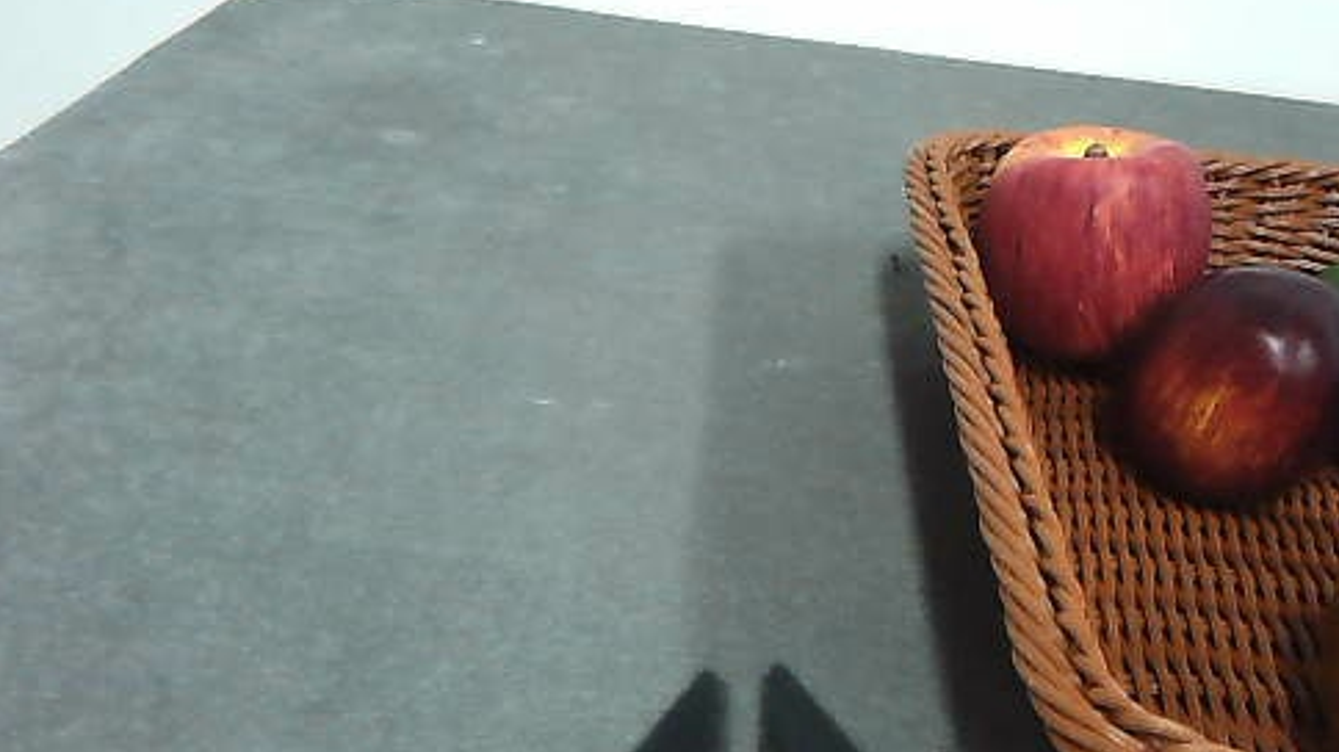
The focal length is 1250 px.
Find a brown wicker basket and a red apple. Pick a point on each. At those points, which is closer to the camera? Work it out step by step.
Brown wicker basket: at (1157, 612), depth ≈ 30.7 cm
Red apple: at (1096, 211), depth ≈ 36.2 cm
Comparison: 30.7 < 36.2
Closer: brown wicker basket
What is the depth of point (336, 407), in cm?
35.5
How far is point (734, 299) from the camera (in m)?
0.438
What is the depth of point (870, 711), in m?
0.279
